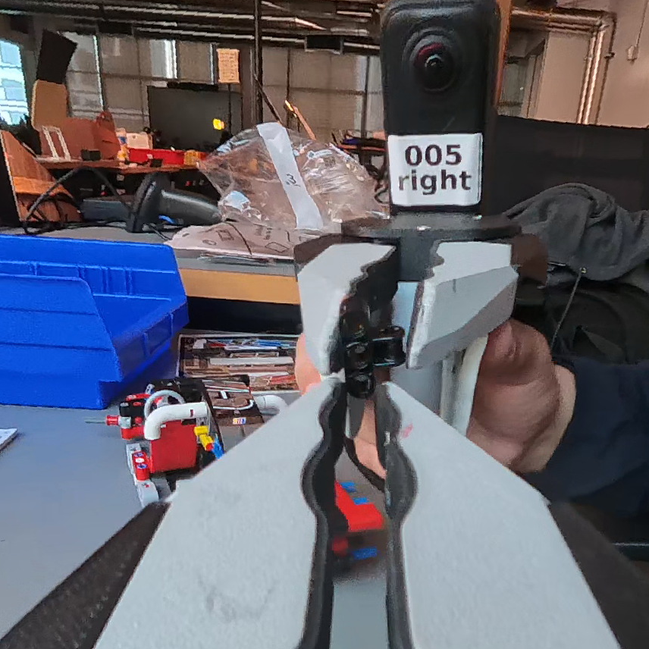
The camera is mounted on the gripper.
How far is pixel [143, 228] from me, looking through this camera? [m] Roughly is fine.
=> 1.02
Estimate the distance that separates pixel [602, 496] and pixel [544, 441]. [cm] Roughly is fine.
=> 7
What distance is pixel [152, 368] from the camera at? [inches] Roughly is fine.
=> 23
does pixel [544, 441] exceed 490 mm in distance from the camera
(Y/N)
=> N.
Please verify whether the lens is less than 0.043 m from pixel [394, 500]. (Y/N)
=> N.
